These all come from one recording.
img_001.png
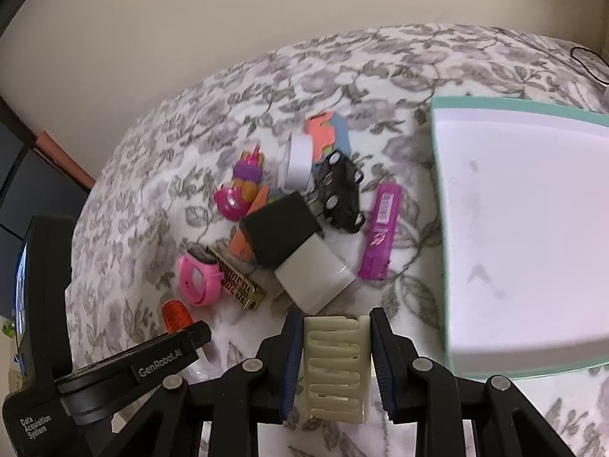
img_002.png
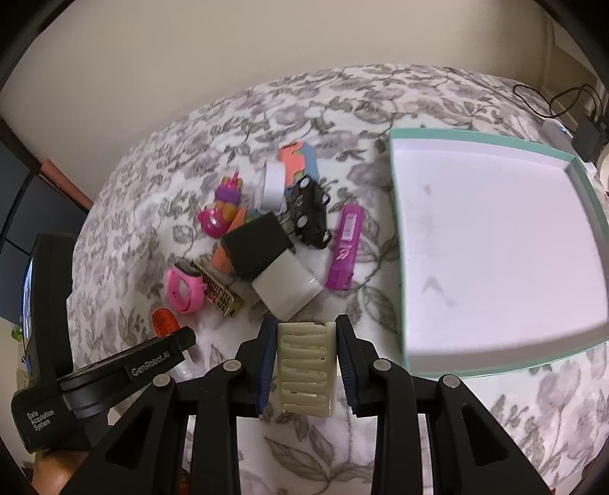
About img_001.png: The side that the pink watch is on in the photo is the left.
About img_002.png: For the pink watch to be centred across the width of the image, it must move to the right.
